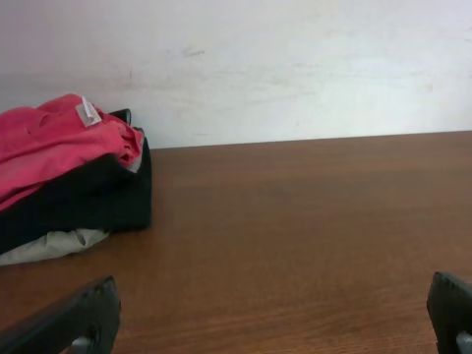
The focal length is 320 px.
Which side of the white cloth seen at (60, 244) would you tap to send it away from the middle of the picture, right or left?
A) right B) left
A) right
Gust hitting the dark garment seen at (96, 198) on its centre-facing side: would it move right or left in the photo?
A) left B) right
A) left
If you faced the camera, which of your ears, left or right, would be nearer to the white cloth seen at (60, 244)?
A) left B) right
B) right
